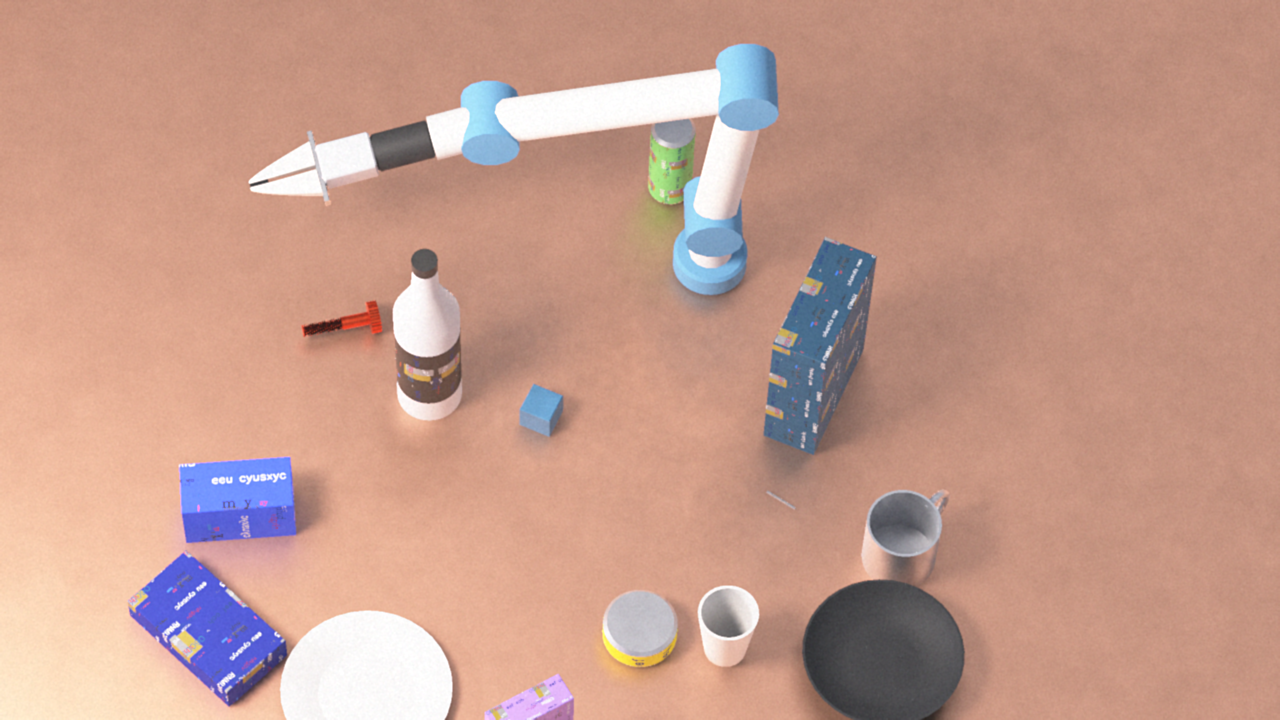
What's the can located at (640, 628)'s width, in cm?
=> approx. 8cm
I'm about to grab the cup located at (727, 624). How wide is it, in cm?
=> approx. 7cm
